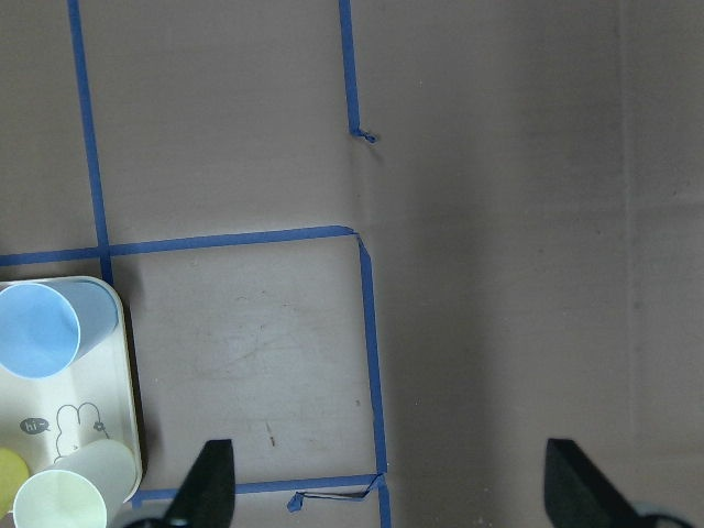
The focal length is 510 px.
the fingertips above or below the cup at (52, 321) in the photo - Below
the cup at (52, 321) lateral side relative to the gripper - Left
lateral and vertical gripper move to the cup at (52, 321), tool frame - Left 29.1 cm / down 2.8 cm
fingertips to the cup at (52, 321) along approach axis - 30.2 cm
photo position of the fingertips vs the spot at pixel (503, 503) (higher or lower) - Higher
